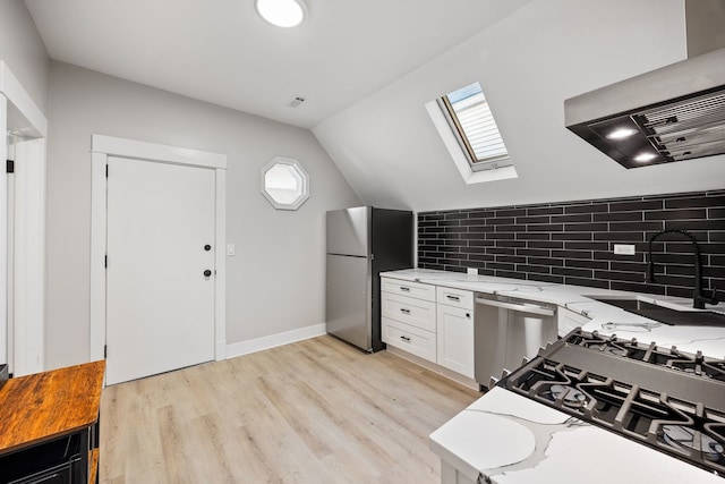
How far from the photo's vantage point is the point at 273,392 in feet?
8.19

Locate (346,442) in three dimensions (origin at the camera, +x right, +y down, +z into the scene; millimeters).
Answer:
(-101, 1234, 1910)

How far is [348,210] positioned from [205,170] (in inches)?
59.0

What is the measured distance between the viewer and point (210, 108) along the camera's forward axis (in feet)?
10.1

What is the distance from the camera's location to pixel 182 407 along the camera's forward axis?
2.29 meters

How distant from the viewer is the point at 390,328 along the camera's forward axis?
326 centimetres

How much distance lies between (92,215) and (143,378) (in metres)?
1.44

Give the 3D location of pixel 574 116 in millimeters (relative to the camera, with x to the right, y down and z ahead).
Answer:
(651, -385, 952)

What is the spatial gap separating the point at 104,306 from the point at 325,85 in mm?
2612

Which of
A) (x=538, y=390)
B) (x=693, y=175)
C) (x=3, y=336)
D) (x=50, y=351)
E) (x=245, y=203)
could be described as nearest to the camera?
(x=538, y=390)

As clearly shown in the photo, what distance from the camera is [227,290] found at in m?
3.16

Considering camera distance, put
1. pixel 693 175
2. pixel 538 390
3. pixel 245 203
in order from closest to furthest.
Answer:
pixel 538 390 → pixel 693 175 → pixel 245 203

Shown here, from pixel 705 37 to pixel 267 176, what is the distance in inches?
130

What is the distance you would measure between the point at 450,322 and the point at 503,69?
196cm

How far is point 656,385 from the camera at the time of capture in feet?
2.57

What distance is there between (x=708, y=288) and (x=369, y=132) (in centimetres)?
286

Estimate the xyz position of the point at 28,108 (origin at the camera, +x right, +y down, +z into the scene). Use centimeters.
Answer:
(-199, -80, 185)

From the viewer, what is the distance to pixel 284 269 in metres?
3.58

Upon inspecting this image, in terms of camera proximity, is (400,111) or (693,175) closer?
(693,175)

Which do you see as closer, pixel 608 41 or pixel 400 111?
pixel 608 41

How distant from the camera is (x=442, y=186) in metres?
3.30

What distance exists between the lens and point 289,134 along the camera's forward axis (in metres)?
3.62

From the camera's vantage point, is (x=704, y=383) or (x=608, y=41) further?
(x=608, y=41)
